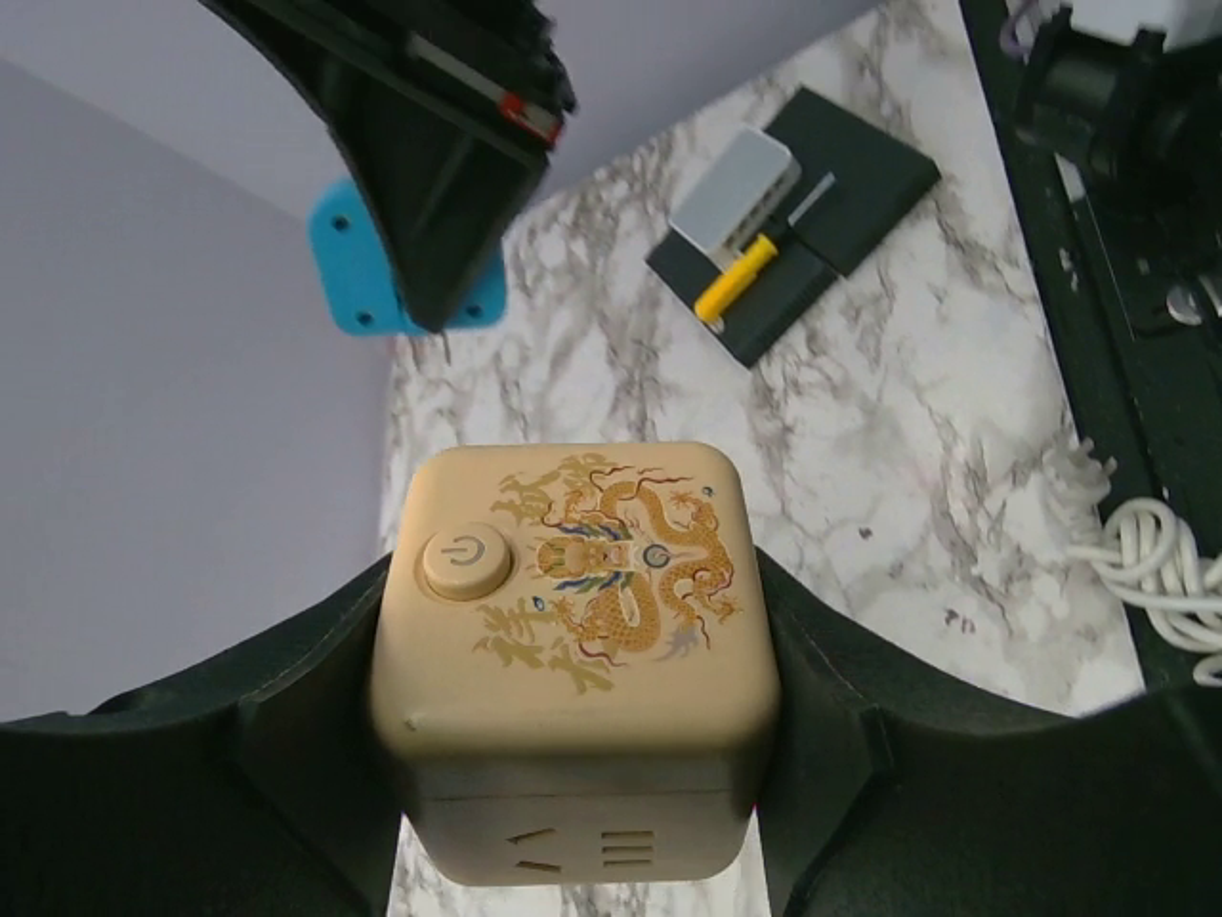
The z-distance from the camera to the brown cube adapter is 96 mm.
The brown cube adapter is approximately 53 mm in width.
